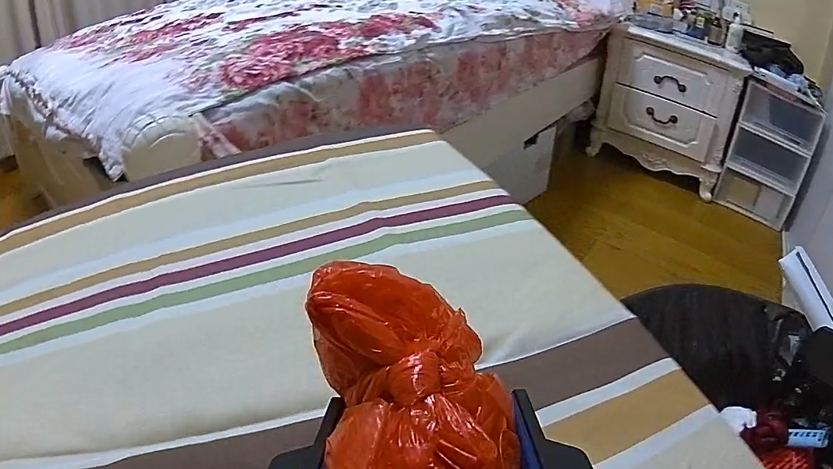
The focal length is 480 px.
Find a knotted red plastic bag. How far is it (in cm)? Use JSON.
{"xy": [422, 452], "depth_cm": 8.0}
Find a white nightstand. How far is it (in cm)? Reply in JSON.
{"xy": [669, 100], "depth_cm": 146.8}
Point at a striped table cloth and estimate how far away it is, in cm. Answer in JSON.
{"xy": [115, 357], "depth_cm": 20.4}
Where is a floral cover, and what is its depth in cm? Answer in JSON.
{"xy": [340, 40], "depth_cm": 68.7}
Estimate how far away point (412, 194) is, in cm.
31.4
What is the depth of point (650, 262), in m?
1.300
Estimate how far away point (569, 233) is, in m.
1.385
